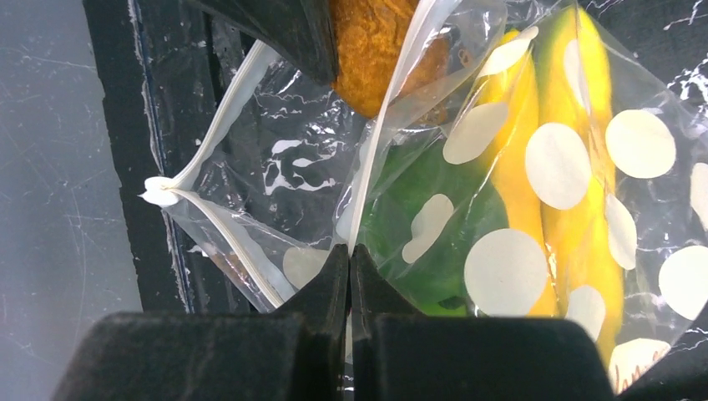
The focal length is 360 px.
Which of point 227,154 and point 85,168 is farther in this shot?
point 85,168

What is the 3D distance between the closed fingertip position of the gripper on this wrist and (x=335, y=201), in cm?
11.4

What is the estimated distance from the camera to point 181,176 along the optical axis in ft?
0.99

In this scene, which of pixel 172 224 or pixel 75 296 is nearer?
pixel 172 224

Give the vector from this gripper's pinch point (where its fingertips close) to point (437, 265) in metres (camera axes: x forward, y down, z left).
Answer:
(-0.019, 0.004, -0.038)

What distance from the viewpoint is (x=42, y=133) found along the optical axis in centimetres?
35.6

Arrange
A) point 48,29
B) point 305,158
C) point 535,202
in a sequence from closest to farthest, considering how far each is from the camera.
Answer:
1. point 535,202
2. point 305,158
3. point 48,29

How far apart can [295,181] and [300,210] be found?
22 millimetres

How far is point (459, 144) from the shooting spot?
13.5cm

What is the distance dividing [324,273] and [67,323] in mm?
414

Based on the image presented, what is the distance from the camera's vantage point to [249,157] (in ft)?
0.93

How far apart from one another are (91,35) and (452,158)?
1.159ft

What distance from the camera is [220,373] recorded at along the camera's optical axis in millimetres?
31

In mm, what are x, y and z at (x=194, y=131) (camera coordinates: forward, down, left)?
(298, -60, 132)

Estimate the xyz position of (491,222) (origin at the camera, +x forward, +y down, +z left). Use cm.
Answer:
(12.6, 0.6, -4.8)

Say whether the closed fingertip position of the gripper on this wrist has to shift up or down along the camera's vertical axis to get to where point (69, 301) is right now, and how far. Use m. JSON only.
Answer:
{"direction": "down", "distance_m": 0.083}

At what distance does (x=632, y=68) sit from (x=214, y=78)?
278mm

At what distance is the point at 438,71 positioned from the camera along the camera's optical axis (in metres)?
0.14

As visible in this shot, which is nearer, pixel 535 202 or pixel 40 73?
pixel 535 202

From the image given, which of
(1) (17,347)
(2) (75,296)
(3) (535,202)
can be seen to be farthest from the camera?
(1) (17,347)

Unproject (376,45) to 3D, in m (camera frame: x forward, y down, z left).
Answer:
(0.137, -0.060, -0.008)

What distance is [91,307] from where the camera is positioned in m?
0.36

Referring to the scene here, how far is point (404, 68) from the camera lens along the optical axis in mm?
130

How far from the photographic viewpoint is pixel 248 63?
0.896ft

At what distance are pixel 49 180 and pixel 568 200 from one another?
44.9 centimetres

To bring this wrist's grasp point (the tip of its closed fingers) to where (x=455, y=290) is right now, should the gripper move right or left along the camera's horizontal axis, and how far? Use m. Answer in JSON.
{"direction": "right", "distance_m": 0.043}

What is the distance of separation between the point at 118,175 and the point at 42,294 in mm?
184
